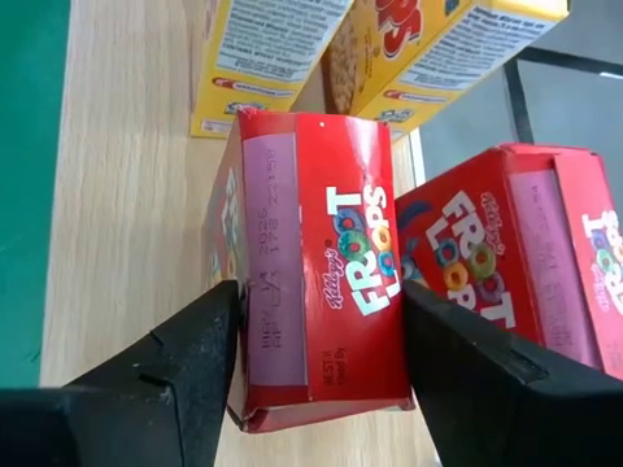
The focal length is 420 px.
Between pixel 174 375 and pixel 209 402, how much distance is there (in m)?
0.02

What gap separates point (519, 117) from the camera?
160.2 centimetres

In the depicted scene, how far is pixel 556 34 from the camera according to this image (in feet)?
5.93

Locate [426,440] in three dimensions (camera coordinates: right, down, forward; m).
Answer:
(0.059, 0.107, 0.223)

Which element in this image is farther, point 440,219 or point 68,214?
point 68,214

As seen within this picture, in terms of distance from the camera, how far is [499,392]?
0.218ft

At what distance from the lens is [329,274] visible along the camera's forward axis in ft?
0.29

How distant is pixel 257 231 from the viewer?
91 mm

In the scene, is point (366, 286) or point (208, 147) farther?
point (208, 147)

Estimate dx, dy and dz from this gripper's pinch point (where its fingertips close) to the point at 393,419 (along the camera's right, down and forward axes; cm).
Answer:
(3.8, 7.8, 11.0)

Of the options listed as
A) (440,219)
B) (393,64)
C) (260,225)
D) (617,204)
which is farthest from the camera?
(617,204)

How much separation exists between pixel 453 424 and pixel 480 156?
0.08m

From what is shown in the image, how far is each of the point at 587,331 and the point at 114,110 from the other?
0.699 ft

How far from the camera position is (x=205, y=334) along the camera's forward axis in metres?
0.07

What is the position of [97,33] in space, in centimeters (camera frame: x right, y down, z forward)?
(-11.1, -10.5, 21.2)

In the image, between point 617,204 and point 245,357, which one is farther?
point 617,204

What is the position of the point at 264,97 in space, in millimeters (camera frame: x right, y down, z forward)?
(-21, -58, 181)

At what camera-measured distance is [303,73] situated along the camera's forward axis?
164mm

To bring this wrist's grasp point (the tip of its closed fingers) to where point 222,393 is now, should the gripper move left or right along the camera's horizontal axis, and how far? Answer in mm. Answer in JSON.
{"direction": "left", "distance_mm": 23}

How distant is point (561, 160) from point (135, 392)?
0.12 meters

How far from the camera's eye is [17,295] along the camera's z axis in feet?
0.69

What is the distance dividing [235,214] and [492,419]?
0.228ft

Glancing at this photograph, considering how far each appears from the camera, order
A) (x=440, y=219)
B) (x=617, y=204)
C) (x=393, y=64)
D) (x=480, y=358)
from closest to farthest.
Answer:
(x=480, y=358)
(x=440, y=219)
(x=393, y=64)
(x=617, y=204)

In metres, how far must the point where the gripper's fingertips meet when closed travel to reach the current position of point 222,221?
0.04

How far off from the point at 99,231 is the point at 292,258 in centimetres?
14.1

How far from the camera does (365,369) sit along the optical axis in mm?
88

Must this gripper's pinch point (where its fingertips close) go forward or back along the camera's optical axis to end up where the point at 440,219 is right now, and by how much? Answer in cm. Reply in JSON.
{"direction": "forward", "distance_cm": 3.6}
